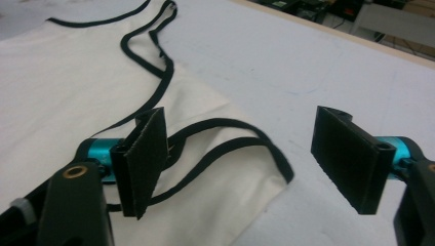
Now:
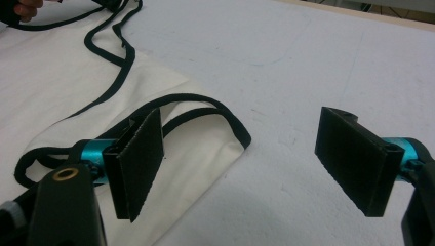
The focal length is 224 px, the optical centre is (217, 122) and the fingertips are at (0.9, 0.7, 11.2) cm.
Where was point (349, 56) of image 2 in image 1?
[382, 95]
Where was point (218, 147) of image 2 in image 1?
[259, 179]
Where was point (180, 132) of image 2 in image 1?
[226, 161]
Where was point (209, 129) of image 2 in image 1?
[253, 160]
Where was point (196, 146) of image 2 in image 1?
[240, 176]
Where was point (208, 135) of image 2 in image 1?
[251, 166]
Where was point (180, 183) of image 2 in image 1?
[223, 215]
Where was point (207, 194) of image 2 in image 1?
[249, 228]
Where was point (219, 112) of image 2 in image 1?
[262, 143]
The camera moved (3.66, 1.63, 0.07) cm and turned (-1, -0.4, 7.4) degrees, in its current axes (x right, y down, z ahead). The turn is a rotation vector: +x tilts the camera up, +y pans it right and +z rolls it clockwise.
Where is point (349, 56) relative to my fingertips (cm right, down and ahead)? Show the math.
Match in image 1: (382, 95)
Lens distortion: small
With the camera's turn undone = (382, 95) rotated by (1, 0.4, -7.4) degrees = (380, 70)
Disparity in x = 380 − 349 = 31 px
Pixels from centre = 380 − 217 = 163 px
Depth = (focal length × move right − pixels from centre × move ahead) / disparity = (224 × 3.66 − 163 × 0.07) / 31 = (819.84 − 11.41) / 31 = 808.43 / 31 = 26.1 cm
Right of the camera ≈ 15.6 cm
Down from the camera ≈ -7.8 cm
From the fingertips = (right, down, depth) − fingertips = (15.6, -7.8, 26.1) − (0.9, 0.7, 11.2) = (14.7, -8.5, 14.9) cm
Between the fingers? no
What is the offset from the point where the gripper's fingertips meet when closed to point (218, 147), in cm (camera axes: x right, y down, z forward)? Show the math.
Match in image 1: (259, 179)
Lens distortion: small
With the camera's turn undone = (259, 179) rotated by (1, 0.4, -7.4) degrees = (267, 169)
Disparity in x = 267 − 218 = 49 px
Pixels from centre = 267 − 217 = 50 px
Depth = (focal length × move right − pixels from centre × move ahead) / disparity = (224 × 3.66 − 50 × 0.07) / 49 = (819.84 − 3.5) / 49 = 816.34 / 49 = 16.7 cm
Right of the camera = (x − centre x) × depth / focal length = (218 − 217) × 16.7 / 224 = 0.1 cm
Down from the camera = (y − centre y) × depth / focal length = (147 − 122) × 16.7 / 224 = 1.9 cm
From the fingertips = (right, down, depth) − fingertips = (0.1, 1.9, 16.7) − (0.9, 0.7, 11.2) = (-0.8, 1.2, 5.5) cm
Between the fingers? no
